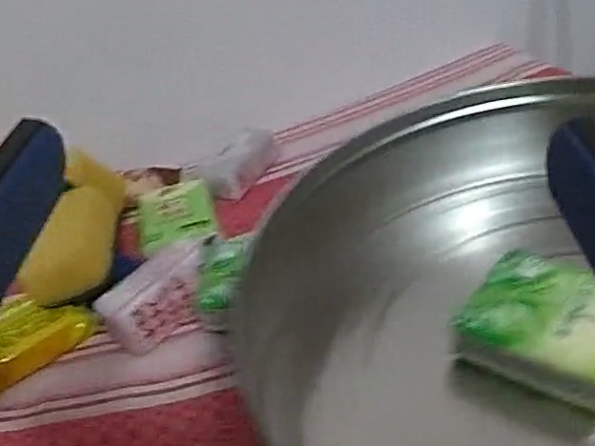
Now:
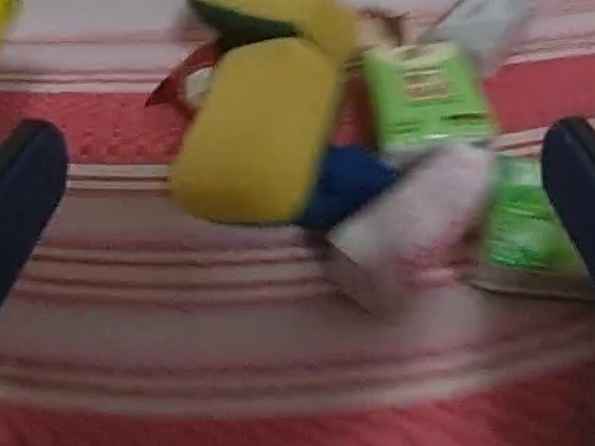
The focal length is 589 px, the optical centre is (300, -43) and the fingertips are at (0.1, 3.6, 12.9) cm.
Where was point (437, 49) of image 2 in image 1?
[187, 184]
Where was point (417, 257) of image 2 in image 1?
[150, 312]
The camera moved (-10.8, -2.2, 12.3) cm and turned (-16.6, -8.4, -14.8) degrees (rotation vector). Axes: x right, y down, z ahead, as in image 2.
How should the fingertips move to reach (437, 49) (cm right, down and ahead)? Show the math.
In image 1: (187, 184)
Lens distortion: too large to triangulate
Estimated depth ≈ 27.4 cm
Right of the camera ≈ 6.5 cm
Down from the camera ≈ 4.4 cm
Offset = (right, down, depth) - fingertips = (6.5, 4.4, 27.4) - (0.1, 3.6, 12.9) = (6.4, 0.8, 14.5) cm
Is that point where the fingertips would close? no
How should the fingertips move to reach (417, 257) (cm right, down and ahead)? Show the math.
In image 1: (150, 312)
Lens distortion: too large to triangulate
Estimated depth ≈ 17.8 cm
Right of the camera ≈ 3.9 cm
Down from the camera ≈ 10.2 cm
Offset = (right, down, depth) - fingertips = (3.9, 10.2, 17.8) - (0.1, 3.6, 12.9) = (3.8, 6.6, 4.9) cm
Is that point where the fingertips would close? no
